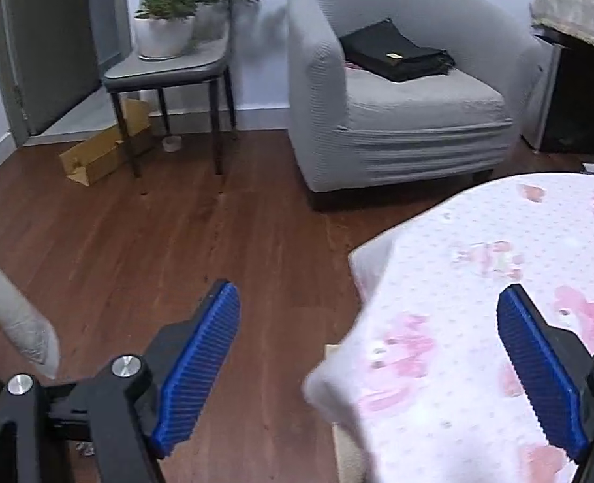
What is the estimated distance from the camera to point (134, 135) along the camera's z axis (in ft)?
4.937

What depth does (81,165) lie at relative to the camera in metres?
1.477

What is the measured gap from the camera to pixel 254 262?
106.5 centimetres

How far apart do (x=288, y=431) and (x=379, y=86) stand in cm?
88.9

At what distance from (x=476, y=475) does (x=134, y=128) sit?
65.06 inches

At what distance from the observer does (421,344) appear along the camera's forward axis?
242 mm

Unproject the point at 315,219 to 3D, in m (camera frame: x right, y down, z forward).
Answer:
(0.055, -0.066, 1.187)

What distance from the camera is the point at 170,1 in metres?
0.984

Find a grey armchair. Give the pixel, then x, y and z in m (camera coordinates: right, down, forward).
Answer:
(401, 87), at (0.287, -0.428, 1.032)

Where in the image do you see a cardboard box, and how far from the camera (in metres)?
[108, 146], 1.519 metres

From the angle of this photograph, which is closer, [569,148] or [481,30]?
[481,30]

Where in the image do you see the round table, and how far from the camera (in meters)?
(499, 231), 0.316 meters

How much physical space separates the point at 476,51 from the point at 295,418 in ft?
3.699

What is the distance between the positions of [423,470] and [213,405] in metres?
0.657

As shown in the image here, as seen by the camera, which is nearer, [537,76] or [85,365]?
[85,365]

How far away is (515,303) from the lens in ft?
0.324

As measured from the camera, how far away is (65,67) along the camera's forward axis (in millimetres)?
2020

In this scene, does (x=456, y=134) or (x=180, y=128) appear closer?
(x=456, y=134)

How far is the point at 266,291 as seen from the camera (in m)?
0.985

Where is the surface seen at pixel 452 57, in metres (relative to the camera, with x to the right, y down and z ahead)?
(0.500, -0.598, 1.140)
